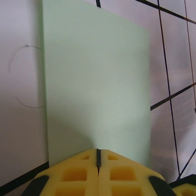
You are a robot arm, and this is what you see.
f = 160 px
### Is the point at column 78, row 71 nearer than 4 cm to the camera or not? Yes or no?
no

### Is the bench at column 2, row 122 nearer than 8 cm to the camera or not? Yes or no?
yes

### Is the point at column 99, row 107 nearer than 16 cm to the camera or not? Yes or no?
yes

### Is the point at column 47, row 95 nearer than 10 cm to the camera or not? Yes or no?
yes

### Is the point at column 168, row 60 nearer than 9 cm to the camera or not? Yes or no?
no

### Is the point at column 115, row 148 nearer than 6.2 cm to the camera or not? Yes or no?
no

